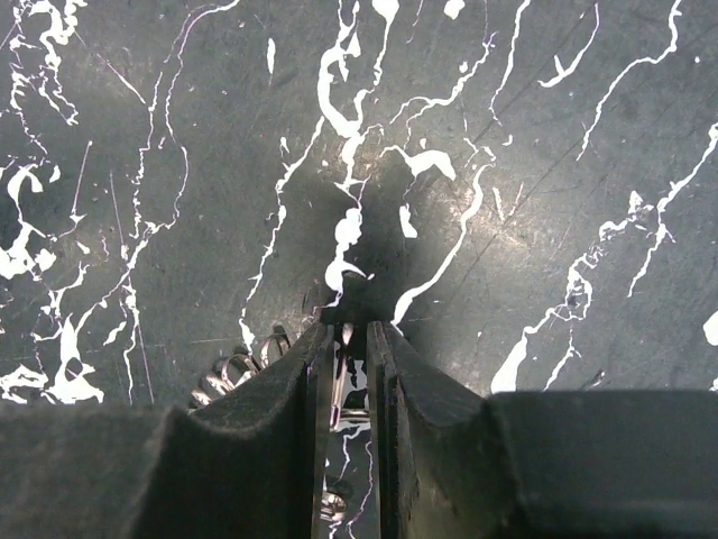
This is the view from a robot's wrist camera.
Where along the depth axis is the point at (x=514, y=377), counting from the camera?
It's about 15.3 cm away.

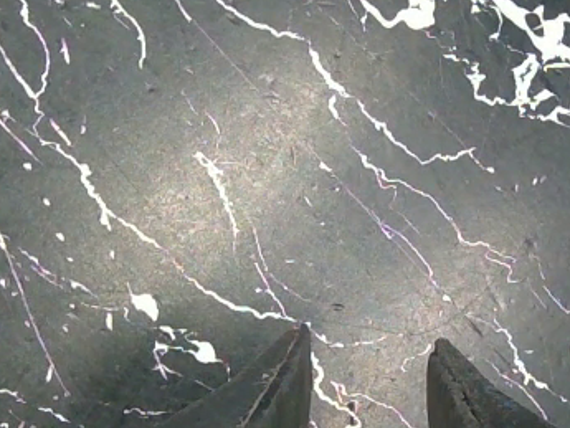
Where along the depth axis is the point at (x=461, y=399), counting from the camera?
It's about 9.7 cm away.

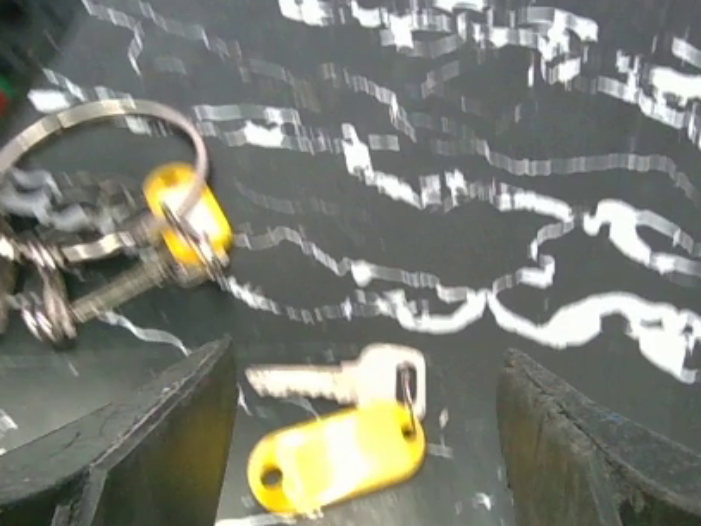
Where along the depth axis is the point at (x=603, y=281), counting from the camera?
It's about 21.9 cm away.

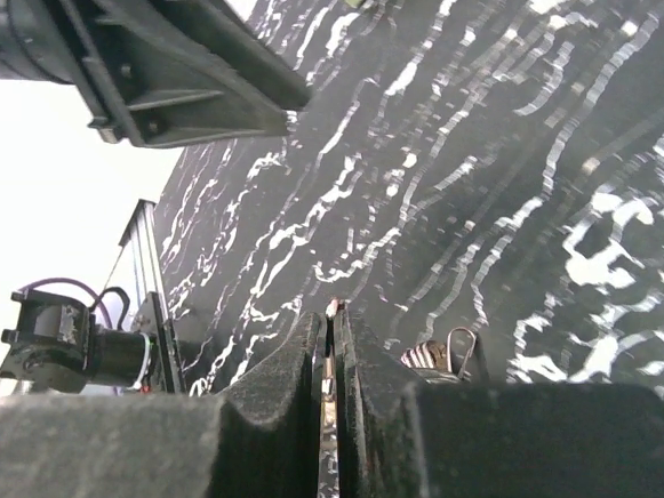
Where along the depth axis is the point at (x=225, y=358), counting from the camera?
It's about 39.6 cm away.

